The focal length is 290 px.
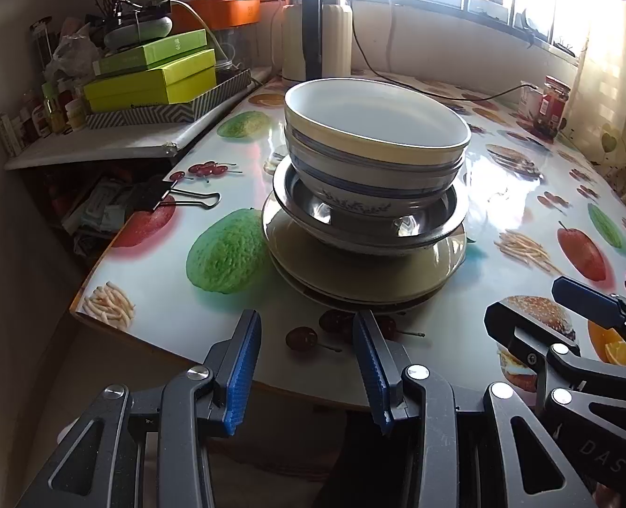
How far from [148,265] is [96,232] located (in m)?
0.639

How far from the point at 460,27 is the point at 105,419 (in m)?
0.880

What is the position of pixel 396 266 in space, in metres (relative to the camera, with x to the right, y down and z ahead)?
(0.051, 0.008, 0.171)

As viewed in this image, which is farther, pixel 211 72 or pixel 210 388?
pixel 211 72

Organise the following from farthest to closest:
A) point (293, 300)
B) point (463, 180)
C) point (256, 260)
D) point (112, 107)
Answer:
point (112, 107), point (463, 180), point (256, 260), point (293, 300)

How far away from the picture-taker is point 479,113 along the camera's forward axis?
0.470 metres

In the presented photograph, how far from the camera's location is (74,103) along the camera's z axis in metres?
0.426

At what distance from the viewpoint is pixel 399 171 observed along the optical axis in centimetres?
12.3

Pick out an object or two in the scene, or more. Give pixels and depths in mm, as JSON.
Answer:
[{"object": "binder clip", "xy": [166, 197], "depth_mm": 271}, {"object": "steel dish", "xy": [366, 225], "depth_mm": 161}, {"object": "kettle", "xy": [316, 29], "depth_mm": 358}]

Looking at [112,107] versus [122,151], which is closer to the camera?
[122,151]

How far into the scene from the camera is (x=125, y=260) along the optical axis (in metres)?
0.213

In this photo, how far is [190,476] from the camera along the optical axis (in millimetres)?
41

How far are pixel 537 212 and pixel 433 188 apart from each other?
0.793 ft

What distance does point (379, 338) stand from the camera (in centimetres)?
9.9

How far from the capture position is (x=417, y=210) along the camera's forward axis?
0.150 metres

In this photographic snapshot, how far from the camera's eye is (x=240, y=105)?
1.444 ft

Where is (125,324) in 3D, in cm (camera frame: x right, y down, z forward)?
(-13.6, 5.3, 17.4)

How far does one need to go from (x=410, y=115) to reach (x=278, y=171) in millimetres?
102
